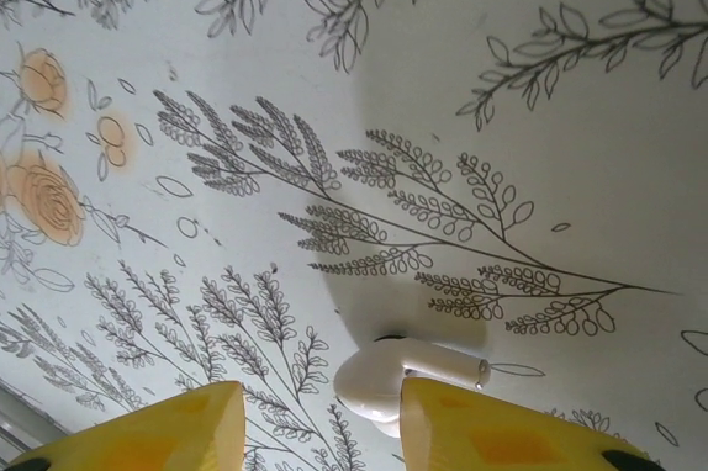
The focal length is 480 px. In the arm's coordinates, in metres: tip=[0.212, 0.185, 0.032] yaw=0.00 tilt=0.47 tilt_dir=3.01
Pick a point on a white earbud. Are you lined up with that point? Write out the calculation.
White earbud: pixel (369, 379)
Going straight down, the gripper lands at: (354, 355)
Error right in the image ~ 0.004 m
Error up in the image ~ -0.003 m
Image right, in the arm's axes = (cos(yaw), sin(yaw)) = (cos(0.00), sin(0.00)) = (1.000, 0.000)
Image up, in the arm's axes = (-sin(yaw), cos(yaw)) = (0.000, 1.000)
Move = error right * image right + error up * image up = 0.004 * (1.000, 0.000) + (-0.003) * (0.000, 1.000) = (0.004, -0.003) m
Target = tip + move = (0.212, 0.185) + (0.004, -0.003) = (0.216, 0.182) m
Length of the move = sqrt(0.004**2 + (-0.003)**2) = 0.005 m
Lined up (within 0.02 m)? 0.005 < 0.02, so yes
